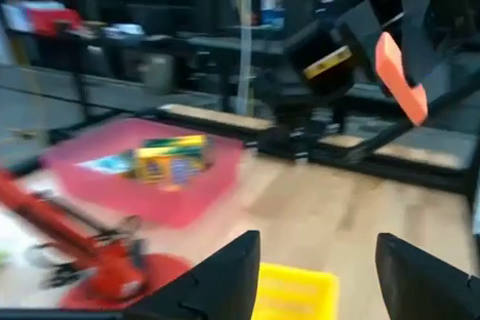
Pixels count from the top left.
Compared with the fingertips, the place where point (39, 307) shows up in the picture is lower.
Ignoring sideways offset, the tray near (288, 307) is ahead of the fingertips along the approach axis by 0.193m.
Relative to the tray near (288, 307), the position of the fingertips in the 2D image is higher.
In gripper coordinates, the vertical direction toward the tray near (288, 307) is down.
